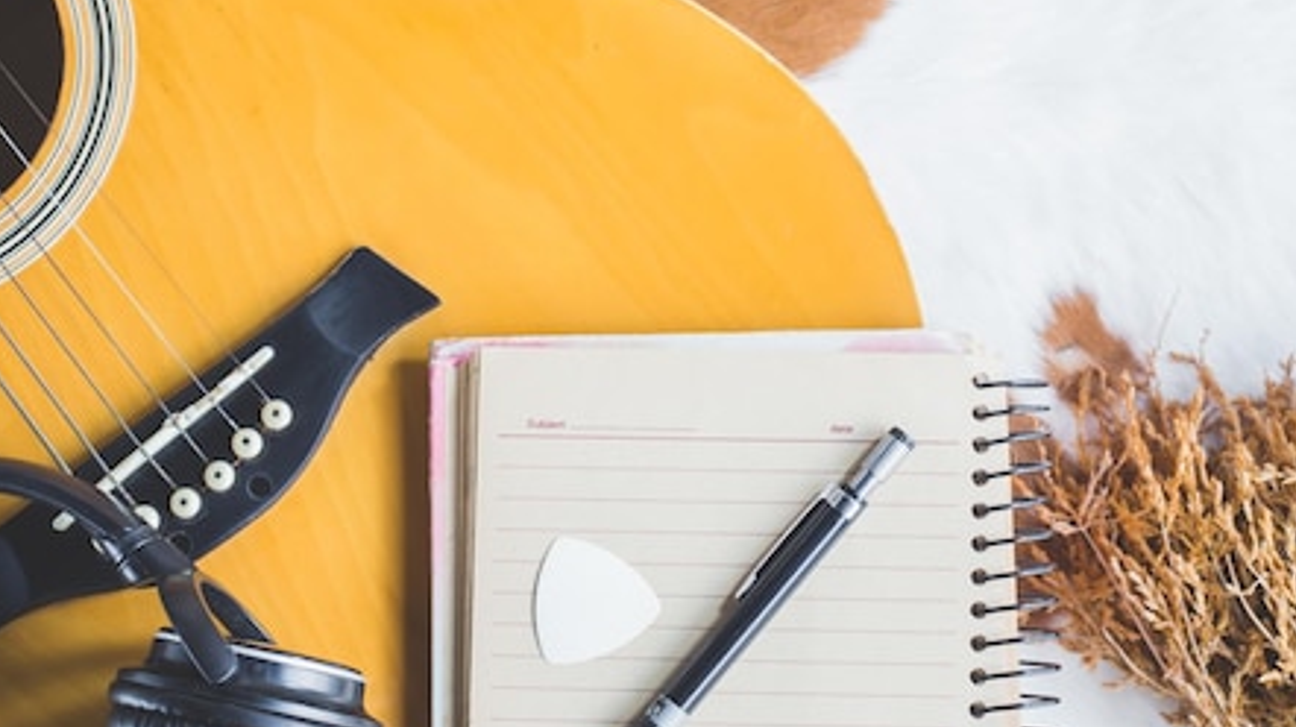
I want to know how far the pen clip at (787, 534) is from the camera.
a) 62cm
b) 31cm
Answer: a) 62cm
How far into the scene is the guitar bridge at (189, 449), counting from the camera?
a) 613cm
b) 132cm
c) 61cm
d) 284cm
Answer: c) 61cm
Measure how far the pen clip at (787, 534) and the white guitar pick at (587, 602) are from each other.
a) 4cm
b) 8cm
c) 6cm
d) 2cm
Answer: c) 6cm
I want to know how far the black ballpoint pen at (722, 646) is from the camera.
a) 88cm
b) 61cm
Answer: b) 61cm
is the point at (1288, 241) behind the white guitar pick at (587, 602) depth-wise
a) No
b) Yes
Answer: b) Yes
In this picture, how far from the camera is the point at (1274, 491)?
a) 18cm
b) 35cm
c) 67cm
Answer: c) 67cm
